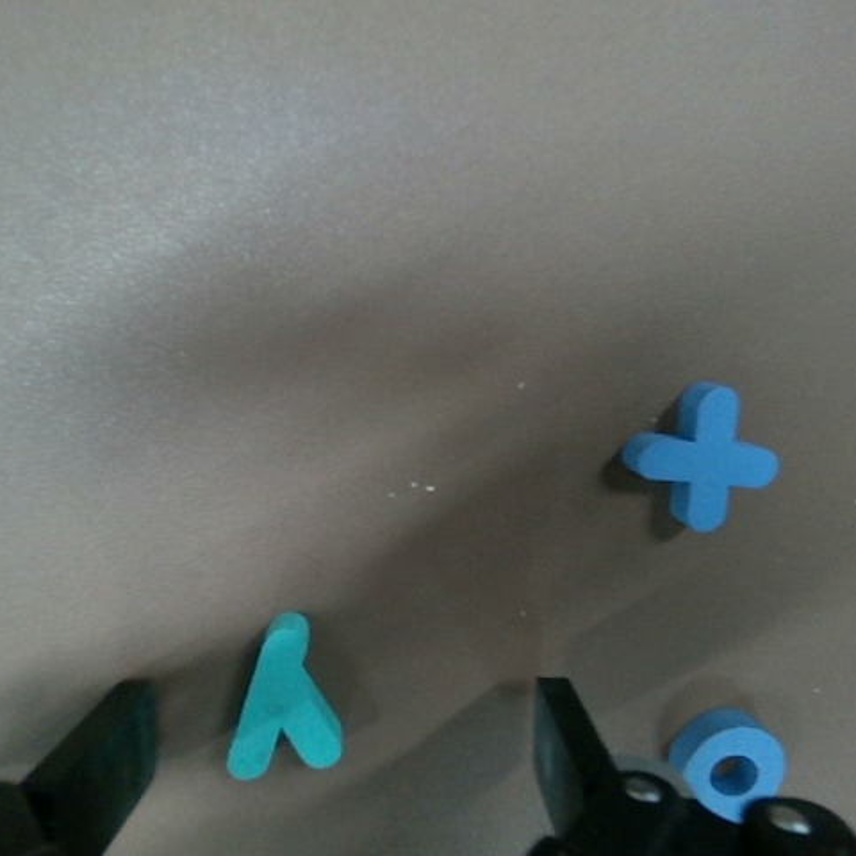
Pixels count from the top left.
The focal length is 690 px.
### You're looking through the wrist camera. How would you move to aim straight at the blue plus at pixel (707, 462)?
Right: 3.0 inches, up: 2.3 inches

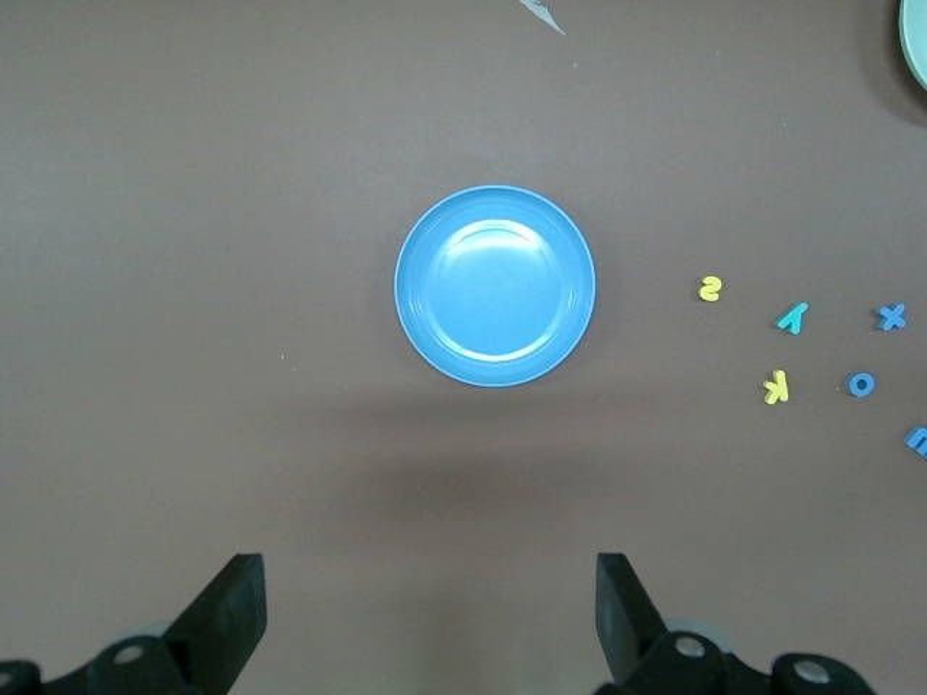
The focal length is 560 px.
### You're looking through the wrist camera. How would you move to aim straight at the blue plate at pixel (494, 268)?
Right: 1.4 inches, up: 4.4 inches

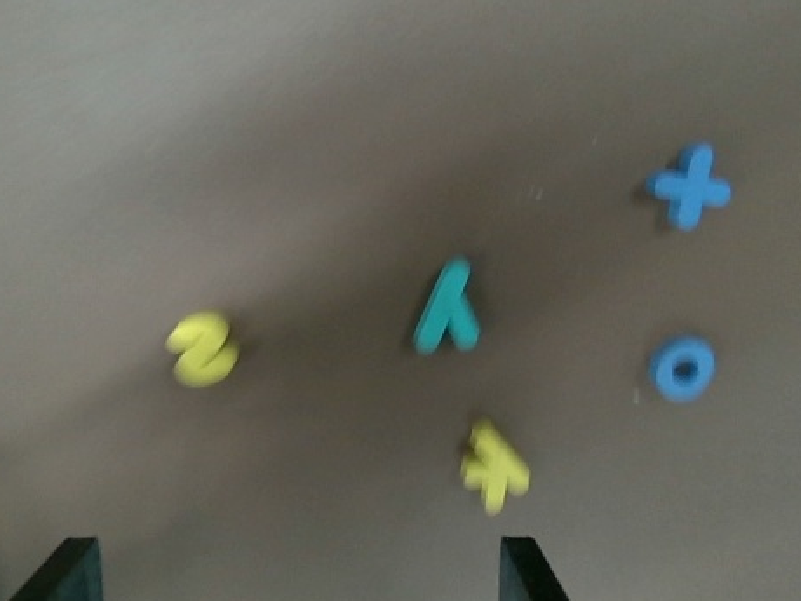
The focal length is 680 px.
### You're looking through the wrist camera. How would you move to aim straight at the blue plus at pixel (690, 189)?
Right: 5.4 inches, up: 3.7 inches

